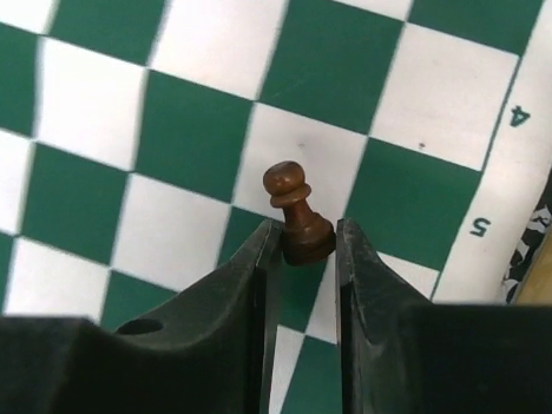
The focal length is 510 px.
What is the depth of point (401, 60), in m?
0.158
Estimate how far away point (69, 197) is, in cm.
17.9
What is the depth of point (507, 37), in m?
0.153
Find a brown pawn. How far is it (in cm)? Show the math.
Position in the image: (291, 204)
Edges: (286, 161), (314, 261)
Span in the image = sqrt((314 - 286)^2 + (261 - 161)^2) = 104 px
Actual span ≈ 2.9 cm
Depth = focal length * actual span / span in the image = 510 * 2.9 / 104 = 14.2 cm
